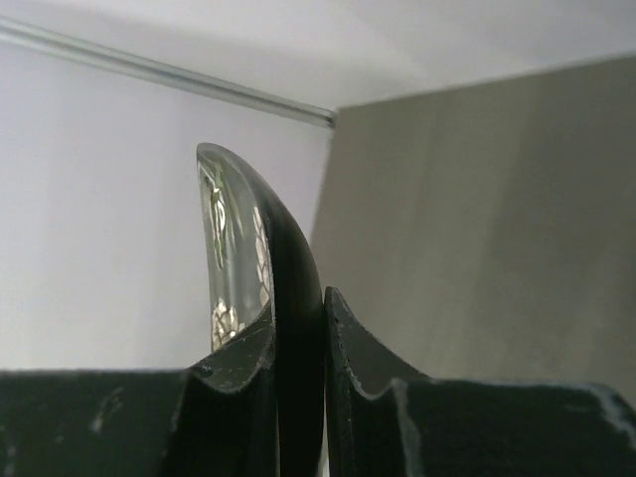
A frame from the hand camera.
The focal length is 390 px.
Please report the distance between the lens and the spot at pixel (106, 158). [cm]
65.8 cm
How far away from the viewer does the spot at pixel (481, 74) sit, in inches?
15.0 in
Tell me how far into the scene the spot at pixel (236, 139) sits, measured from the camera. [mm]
729 mm
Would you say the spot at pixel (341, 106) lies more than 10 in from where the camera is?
yes
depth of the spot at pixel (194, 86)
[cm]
66.8 cm
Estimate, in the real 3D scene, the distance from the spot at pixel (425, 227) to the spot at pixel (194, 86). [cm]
47.5 cm
